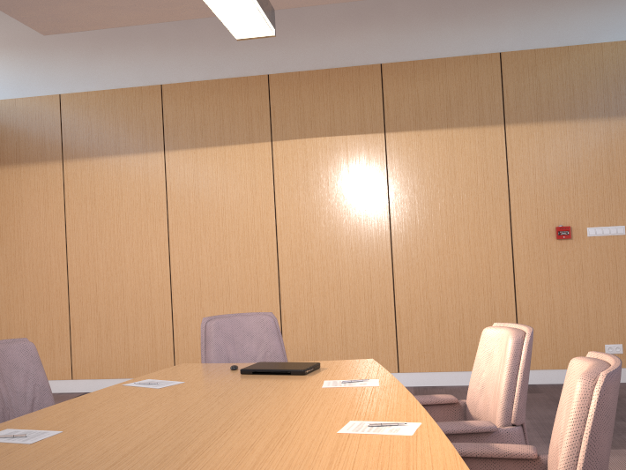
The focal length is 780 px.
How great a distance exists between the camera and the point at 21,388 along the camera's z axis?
3667 millimetres

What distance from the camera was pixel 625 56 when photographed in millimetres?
7171

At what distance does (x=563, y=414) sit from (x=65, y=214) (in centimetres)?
630

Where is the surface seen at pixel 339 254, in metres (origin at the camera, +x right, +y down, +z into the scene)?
(0.25, 0.18, 7.46)

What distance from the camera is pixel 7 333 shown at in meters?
7.87

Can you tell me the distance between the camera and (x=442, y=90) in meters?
7.36

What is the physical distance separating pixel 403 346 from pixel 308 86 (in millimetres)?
2626

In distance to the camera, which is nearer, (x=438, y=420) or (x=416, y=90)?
(x=438, y=420)

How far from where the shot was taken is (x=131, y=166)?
7725 mm

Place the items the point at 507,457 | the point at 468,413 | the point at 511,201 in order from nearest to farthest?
the point at 507,457 → the point at 468,413 → the point at 511,201

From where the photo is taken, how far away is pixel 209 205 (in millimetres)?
7622

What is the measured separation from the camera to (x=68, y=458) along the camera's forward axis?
7.25 feet

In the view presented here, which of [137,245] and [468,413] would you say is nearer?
[468,413]

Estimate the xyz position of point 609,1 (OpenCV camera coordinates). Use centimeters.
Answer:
(266, -210, 720)

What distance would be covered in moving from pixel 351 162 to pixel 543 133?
69.0 inches

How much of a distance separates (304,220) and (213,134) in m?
1.24

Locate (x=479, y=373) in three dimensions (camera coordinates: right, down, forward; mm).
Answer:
(725, 606, 3489)

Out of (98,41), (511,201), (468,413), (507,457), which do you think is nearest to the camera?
(507,457)

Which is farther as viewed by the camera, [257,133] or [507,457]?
[257,133]

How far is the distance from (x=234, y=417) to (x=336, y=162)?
16.4 ft

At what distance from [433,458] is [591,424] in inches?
16.7

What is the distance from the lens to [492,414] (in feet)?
10.8

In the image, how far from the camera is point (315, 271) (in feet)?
24.6
